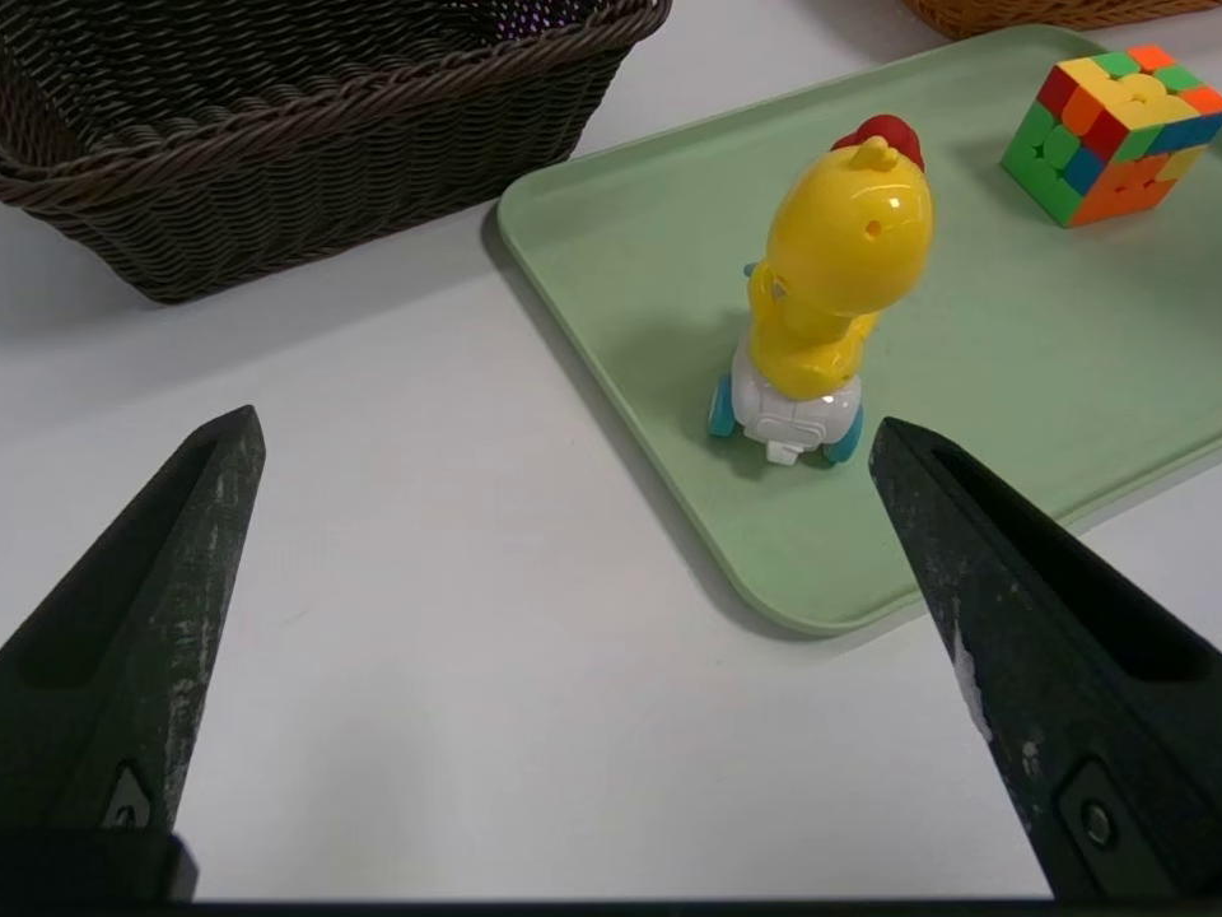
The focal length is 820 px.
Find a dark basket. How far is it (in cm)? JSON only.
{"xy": [228, 135], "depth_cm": 29.2}
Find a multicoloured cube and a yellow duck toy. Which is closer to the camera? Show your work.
Multicoloured cube: pixel (1128, 116), depth ~ 35.9 cm
Yellow duck toy: pixel (850, 233), depth ~ 24.9 cm
Depths: 24.9 < 35.9
Answer: yellow duck toy
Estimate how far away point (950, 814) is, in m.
0.258
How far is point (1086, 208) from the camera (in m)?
0.390
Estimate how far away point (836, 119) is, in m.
0.452
